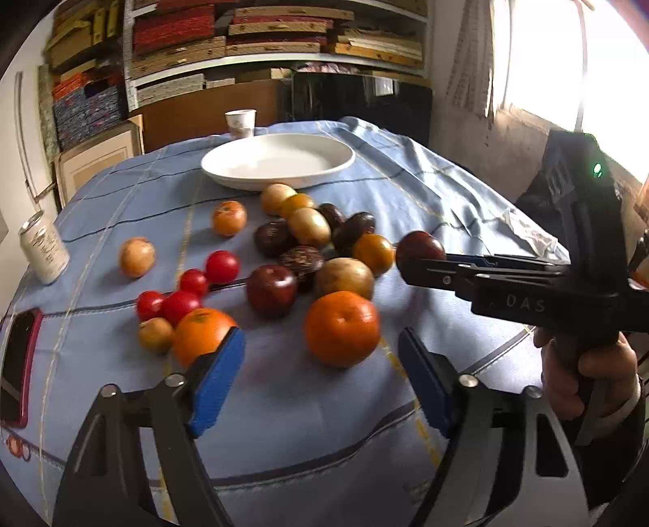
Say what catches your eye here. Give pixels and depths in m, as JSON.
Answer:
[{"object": "orange", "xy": [342, 328], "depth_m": 0.138}]

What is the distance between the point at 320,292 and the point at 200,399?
12.5cm

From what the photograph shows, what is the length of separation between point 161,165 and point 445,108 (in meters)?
1.745

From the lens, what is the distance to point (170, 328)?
15.8 cm

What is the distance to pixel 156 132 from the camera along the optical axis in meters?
1.013

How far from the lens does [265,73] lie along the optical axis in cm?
110.6

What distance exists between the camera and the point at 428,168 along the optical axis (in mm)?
444

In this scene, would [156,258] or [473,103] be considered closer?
[156,258]

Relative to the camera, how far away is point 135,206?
0.323m

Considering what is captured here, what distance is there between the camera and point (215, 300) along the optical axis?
0.200 metres

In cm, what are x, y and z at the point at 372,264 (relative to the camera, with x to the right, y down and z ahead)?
(4.4, -0.2, 21.3)

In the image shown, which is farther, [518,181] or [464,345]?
[518,181]

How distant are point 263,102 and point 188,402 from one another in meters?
1.492

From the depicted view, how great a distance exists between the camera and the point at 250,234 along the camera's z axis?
0.271m

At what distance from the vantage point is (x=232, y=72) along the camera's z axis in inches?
41.73

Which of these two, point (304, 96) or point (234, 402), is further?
point (304, 96)

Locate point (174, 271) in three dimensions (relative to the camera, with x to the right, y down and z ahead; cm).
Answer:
(-14.9, 0.4, 22.3)

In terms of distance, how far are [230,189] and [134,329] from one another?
0.252 metres
